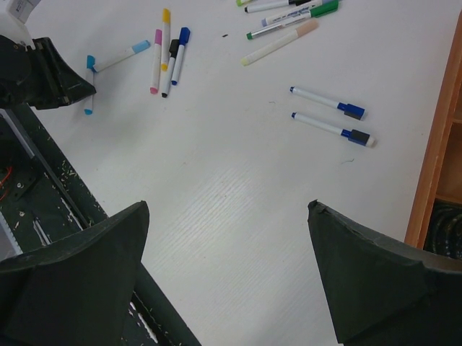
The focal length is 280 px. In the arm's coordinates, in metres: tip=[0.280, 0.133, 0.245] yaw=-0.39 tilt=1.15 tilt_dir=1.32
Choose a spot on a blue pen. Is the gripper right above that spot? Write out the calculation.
Blue pen: at (185, 32)
Spot straight below the gripper: (281, 228)
Offset right in the picture ~ -0.145 m
Offset up in the picture ~ 0.329 m
Picture right, in the arm's axes = (cos(yaw), sin(yaw)) = (cos(-0.39), sin(-0.39)) = (0.925, -0.380)
Picture up, in the arm's axes = (-sin(yaw), cos(yaw)) = (0.380, 0.925)
Move = offset right * picture right + offset up * picture up = -0.145 * (0.925, -0.380) + 0.329 * (0.380, 0.925) = (-0.009, 0.359) m
New position = tip + move = (0.280, 0.133) + (-0.009, 0.359) = (0.271, 0.492) m
Distance to move = sqrt((-0.009)**2 + 0.359**2) = 0.359 m
Lined up (within 0.02 m)? 0.359 >= 0.02, so no
